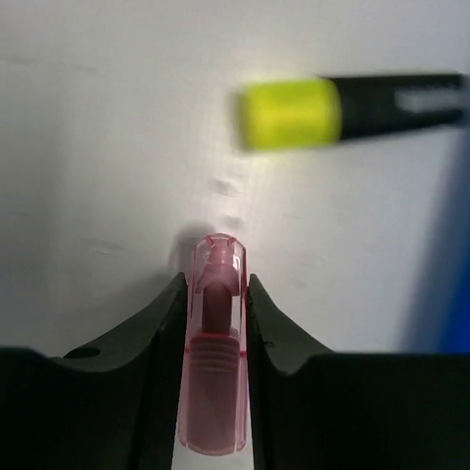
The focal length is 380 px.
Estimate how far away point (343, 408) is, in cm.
3.2
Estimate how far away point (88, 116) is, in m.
0.142
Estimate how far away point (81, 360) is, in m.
0.068
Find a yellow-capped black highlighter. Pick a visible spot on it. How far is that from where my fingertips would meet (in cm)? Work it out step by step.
Where the fingertips would meet: at (217, 283), depth ≈ 14.9 cm
Yellow-capped black highlighter: at (350, 107), depth ≈ 15.3 cm
Ahead = object depth − fingertip depth = 15.3 − 14.9 = 0.4 cm
Right of the fingertips ≈ 5.3 cm
Down from the fingertips ≈ -7.0 cm
Straight-line distance = √(ahead² + right² + down²) = √(0.4² + 5.3² + (-7.0)²) = 8.8 cm
